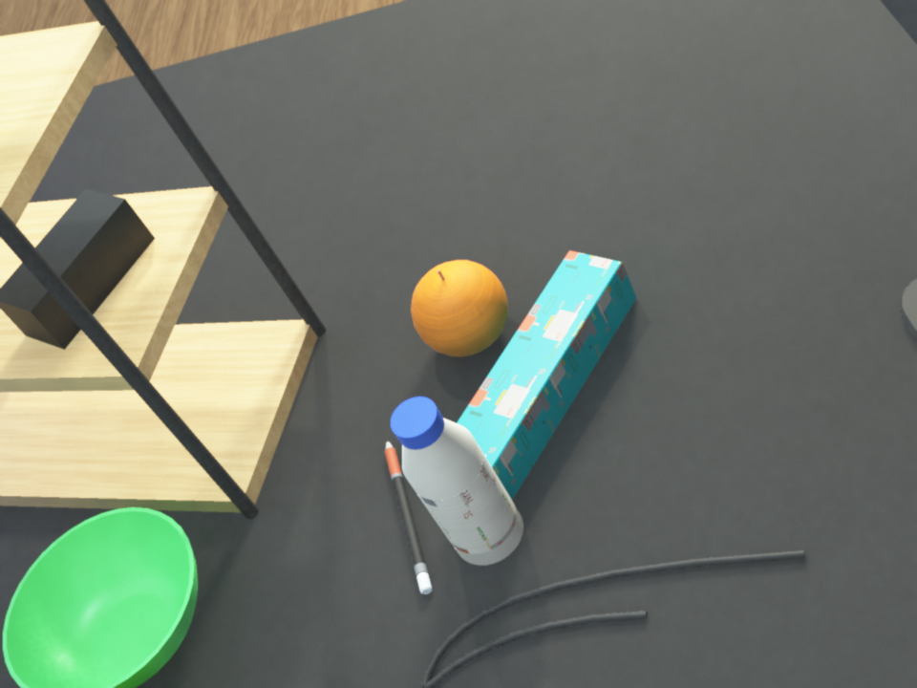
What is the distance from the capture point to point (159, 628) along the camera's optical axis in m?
0.983

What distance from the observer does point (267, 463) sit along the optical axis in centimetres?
104.6

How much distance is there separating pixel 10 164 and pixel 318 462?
12.82 inches

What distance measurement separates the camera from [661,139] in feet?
3.664

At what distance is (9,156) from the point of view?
2.726ft

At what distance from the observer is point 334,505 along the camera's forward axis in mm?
1000

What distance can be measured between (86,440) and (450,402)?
30.6cm

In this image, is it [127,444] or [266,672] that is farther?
[127,444]

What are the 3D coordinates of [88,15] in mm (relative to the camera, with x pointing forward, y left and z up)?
(3479, 919, 815)

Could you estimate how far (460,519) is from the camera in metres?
0.881

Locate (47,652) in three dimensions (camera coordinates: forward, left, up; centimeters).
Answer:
(98.2, 28.8, -21.6)

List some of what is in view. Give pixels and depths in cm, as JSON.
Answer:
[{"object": "box", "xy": [547, 364], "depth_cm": 95.6}, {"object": "block", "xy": [81, 260], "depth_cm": 94.1}]

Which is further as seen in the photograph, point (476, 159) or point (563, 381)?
point (476, 159)

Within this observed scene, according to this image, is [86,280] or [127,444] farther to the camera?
[127,444]

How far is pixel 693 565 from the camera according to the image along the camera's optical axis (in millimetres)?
863

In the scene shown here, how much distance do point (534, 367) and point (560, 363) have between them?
1.8 cm

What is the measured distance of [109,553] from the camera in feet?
3.336

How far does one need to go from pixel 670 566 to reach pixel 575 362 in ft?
0.558
